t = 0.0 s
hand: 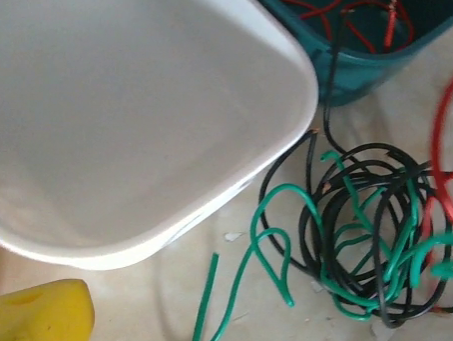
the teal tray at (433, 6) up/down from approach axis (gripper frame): 45 millimetres up
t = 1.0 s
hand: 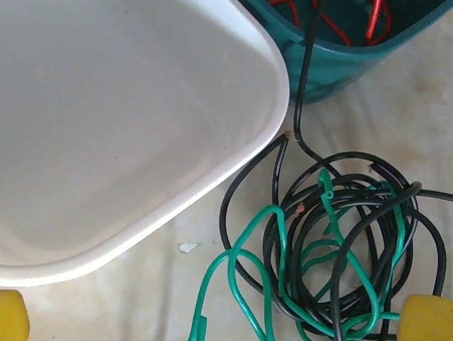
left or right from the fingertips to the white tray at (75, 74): left
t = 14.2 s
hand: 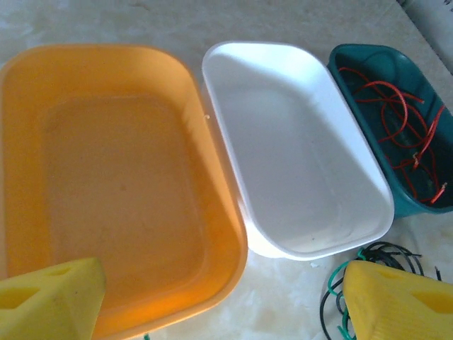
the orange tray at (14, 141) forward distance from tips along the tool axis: 136 millimetres
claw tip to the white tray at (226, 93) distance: 296 millimetres
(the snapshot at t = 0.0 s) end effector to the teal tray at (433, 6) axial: 260 millimetres
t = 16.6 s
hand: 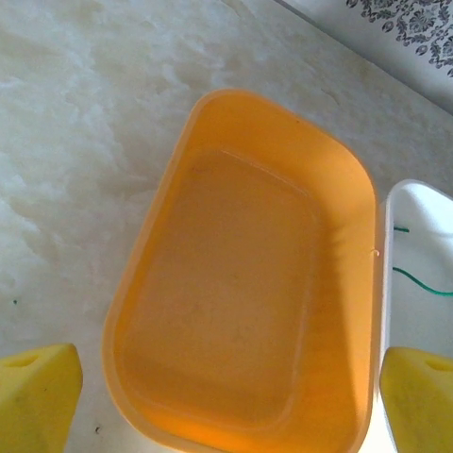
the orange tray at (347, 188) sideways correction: 100 millimetres right
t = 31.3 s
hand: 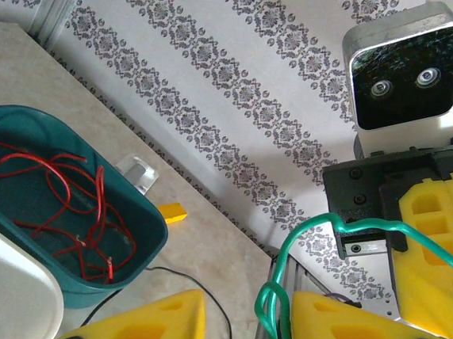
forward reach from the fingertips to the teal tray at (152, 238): 271 millimetres
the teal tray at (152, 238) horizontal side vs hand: left
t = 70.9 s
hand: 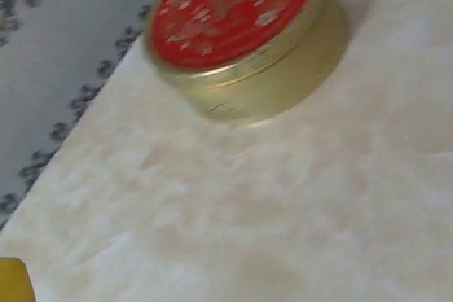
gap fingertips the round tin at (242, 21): 155 millimetres
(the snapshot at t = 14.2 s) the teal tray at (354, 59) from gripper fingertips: 412 millimetres
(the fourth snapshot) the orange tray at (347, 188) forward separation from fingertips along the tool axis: 231 millimetres
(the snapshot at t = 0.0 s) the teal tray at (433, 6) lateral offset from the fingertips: 121 millimetres right
